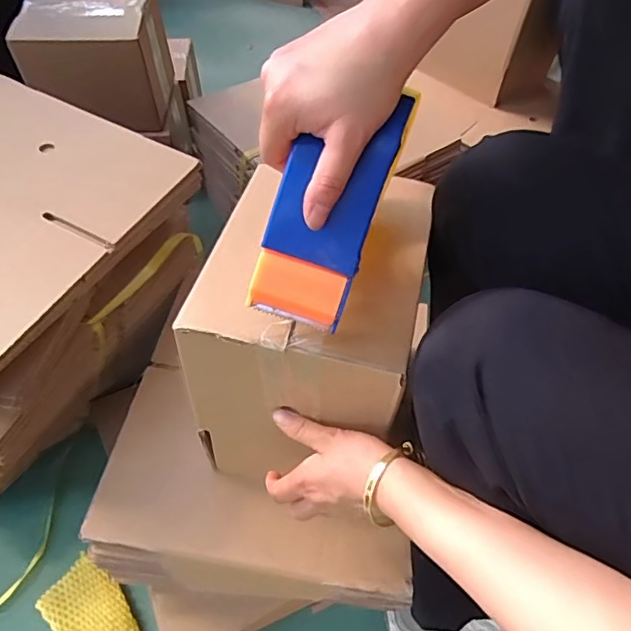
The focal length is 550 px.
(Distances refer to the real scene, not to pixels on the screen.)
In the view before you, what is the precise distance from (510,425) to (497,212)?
0.645ft

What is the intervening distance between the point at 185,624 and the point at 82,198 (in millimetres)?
461

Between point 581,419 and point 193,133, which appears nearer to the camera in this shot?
point 581,419

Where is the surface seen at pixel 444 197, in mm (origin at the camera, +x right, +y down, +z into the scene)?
(102, -94, 435)

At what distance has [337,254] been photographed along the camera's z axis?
32.5cm

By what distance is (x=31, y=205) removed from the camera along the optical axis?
21.20 inches

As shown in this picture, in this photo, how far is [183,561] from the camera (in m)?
0.517

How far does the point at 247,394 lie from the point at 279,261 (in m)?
0.261

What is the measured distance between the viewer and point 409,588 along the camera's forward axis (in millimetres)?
495

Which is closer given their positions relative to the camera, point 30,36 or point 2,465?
point 2,465

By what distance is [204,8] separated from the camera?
1571mm

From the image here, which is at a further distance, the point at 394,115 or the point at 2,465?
the point at 2,465

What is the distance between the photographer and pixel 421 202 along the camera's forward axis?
453mm

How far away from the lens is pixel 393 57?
290 millimetres

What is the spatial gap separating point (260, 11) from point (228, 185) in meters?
0.885

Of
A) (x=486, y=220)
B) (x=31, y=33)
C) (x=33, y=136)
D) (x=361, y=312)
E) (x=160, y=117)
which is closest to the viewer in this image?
(x=361, y=312)

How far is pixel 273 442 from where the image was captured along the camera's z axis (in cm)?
55.9

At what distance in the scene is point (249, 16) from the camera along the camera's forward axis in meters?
1.538

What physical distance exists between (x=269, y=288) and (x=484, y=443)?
15.2 cm

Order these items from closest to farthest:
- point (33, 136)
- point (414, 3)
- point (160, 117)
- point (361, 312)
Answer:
1. point (414, 3)
2. point (361, 312)
3. point (33, 136)
4. point (160, 117)

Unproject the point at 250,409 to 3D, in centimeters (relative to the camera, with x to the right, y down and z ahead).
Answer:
(-6.6, 9.6, 56.0)

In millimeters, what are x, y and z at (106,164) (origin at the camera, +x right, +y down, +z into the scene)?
(-224, -162, 588)

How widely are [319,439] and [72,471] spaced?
0.475 metres
